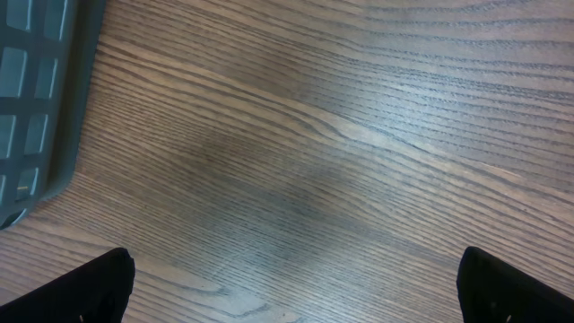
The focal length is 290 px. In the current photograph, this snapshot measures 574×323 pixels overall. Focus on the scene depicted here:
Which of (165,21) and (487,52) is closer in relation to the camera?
(487,52)

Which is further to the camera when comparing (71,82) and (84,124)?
(84,124)

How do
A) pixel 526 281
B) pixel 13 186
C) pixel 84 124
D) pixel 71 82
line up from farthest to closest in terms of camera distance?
pixel 84 124 > pixel 71 82 > pixel 13 186 > pixel 526 281

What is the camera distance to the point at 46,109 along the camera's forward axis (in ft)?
0.605

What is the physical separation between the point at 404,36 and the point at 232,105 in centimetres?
13.3

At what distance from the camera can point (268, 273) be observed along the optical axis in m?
0.237

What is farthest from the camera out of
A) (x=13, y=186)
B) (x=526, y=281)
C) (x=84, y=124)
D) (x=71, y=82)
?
(x=84, y=124)

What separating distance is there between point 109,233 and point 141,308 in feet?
0.236

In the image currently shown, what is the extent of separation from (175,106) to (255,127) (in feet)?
0.214

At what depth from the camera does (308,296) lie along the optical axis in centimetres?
23.6

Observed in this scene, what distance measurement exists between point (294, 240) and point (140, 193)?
13.3 centimetres

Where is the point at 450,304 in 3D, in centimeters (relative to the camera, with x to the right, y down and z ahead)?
(12.6, 11.0, 22.5)

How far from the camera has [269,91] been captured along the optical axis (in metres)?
0.217

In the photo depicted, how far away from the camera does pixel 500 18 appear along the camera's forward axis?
0.638 feet

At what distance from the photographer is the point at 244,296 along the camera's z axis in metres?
0.242

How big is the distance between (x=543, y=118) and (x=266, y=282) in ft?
0.776

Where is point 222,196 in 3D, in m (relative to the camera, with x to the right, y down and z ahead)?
(-0.052, 0.027, 0.232)

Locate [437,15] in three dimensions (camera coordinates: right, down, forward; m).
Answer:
(0.102, -0.101, 0.198)

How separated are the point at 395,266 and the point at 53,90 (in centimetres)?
27.0

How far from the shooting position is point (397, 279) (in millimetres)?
227

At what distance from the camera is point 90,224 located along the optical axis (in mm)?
248

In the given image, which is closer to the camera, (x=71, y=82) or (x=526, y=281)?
(x=526, y=281)

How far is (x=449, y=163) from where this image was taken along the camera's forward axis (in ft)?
0.691
